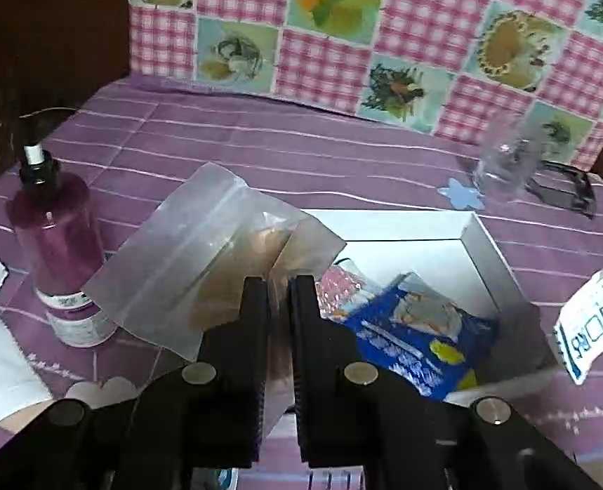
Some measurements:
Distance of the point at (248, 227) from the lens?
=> 15.5 cm
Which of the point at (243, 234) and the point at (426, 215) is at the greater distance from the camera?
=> The point at (426, 215)
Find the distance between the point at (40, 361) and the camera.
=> 27.8 cm
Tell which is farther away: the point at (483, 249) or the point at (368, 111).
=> The point at (368, 111)
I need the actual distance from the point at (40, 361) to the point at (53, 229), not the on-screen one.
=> 13.3 cm
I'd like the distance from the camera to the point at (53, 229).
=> 21.3 cm
